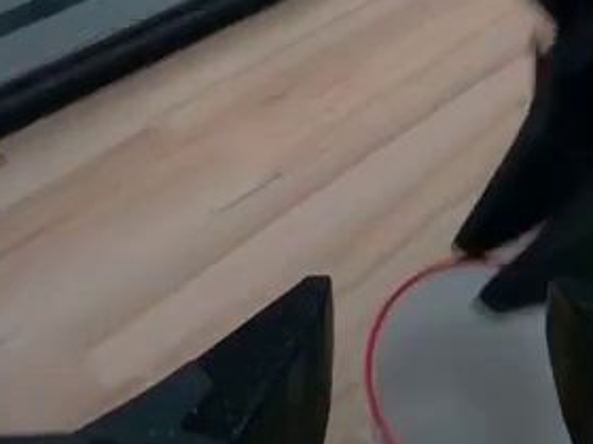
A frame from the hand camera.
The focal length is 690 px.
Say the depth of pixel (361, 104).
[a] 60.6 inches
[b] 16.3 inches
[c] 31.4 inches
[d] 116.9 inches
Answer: b
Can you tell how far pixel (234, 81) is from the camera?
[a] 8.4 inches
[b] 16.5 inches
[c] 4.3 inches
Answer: b
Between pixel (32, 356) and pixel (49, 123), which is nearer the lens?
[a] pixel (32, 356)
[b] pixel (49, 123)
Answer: a
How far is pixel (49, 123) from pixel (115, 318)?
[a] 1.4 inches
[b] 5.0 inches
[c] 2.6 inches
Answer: b
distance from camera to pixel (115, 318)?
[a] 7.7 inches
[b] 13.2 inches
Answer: b
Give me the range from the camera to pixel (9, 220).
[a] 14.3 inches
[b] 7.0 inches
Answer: a
